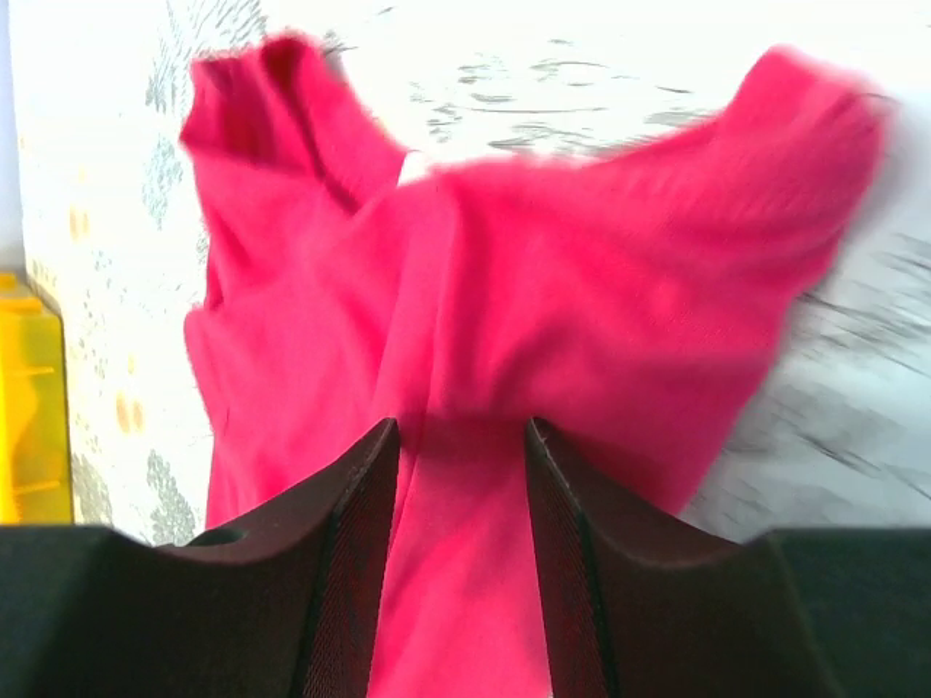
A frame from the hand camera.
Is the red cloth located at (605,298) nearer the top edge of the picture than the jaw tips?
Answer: Yes.
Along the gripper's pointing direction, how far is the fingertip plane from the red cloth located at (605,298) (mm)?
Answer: About 9 mm.
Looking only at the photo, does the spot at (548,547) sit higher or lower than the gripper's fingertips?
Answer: The spot at (548,547) is lower in the photo.
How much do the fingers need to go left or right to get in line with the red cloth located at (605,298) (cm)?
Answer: Something like 3.2 cm to the right.
